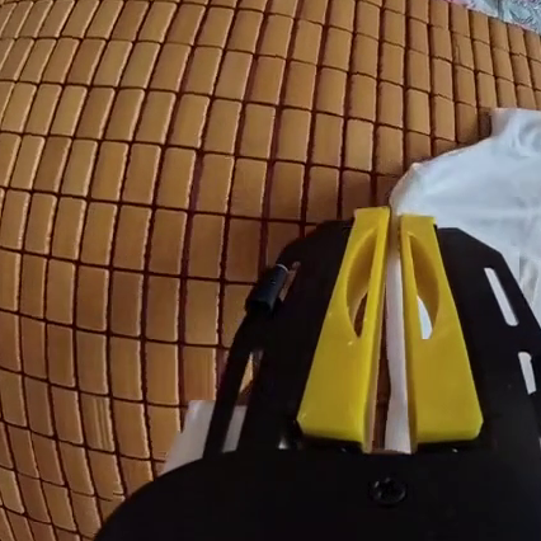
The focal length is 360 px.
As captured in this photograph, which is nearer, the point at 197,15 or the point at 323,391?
the point at 323,391

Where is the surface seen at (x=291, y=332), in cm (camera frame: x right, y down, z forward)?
(0.4, 1.4, 8.4)

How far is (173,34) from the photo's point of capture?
24.8cm

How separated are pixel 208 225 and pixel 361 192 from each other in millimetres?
108

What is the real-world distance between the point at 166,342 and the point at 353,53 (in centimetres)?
25.8

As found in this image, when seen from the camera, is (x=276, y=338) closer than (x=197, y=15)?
Yes

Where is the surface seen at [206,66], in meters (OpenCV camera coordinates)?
(-0.057, -0.147, 0.247)

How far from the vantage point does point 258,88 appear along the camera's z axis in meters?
0.247

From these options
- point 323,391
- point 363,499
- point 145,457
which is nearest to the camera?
point 363,499

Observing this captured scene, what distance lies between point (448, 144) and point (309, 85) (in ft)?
0.414

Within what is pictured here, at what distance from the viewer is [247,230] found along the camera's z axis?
24.2 centimetres

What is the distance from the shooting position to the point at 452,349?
70mm

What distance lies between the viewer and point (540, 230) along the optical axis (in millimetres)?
260

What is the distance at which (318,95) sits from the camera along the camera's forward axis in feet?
0.819

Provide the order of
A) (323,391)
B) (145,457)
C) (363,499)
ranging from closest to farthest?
(363,499), (323,391), (145,457)

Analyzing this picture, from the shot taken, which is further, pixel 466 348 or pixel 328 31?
pixel 328 31

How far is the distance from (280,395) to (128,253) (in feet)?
0.643

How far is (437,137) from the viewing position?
256mm

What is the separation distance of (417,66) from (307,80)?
10.2cm

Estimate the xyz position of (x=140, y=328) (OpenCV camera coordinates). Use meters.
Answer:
(-0.087, 0.039, 0.238)

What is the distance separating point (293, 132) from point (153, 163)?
10.2 centimetres

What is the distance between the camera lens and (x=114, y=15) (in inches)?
9.79

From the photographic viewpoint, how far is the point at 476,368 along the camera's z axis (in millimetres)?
65
